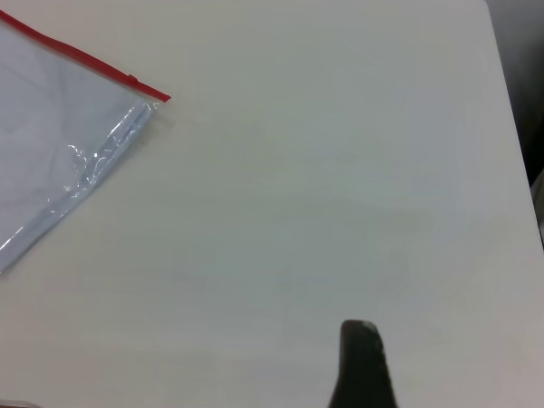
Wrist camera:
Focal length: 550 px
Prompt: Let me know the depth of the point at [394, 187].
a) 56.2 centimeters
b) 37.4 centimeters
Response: a)

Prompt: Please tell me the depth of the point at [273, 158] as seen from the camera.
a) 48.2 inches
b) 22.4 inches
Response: b)

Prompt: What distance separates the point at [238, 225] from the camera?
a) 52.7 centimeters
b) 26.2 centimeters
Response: a)

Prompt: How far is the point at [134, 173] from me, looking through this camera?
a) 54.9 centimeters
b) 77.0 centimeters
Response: a)

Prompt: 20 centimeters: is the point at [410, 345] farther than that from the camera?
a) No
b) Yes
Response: b)

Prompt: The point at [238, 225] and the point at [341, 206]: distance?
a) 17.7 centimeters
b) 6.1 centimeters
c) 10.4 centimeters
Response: c)

